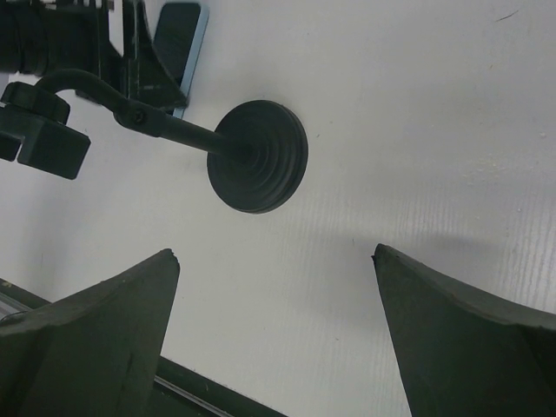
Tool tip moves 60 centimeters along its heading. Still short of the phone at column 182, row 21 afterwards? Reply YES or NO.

NO.

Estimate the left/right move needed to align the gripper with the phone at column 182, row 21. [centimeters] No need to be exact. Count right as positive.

-11

